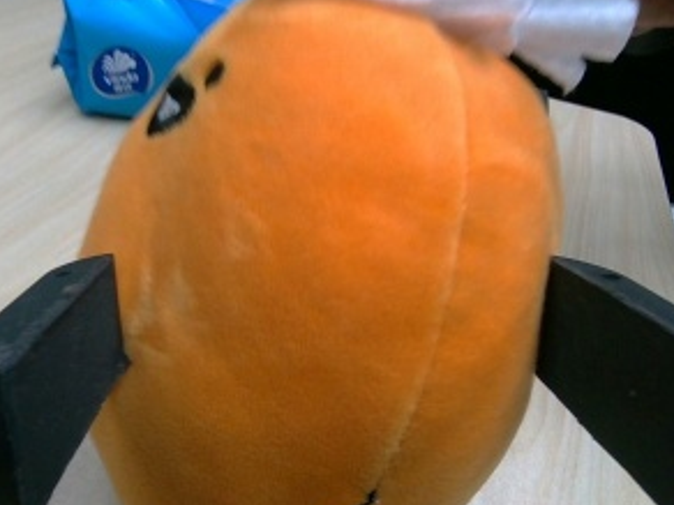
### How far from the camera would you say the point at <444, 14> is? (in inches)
~3.6 in

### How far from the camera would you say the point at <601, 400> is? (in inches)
~3.3 in

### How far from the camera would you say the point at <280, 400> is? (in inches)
~2.8 in

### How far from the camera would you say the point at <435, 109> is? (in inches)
~3.4 in

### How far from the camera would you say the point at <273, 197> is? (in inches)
~3.2 in

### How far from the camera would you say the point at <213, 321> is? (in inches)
~2.9 in

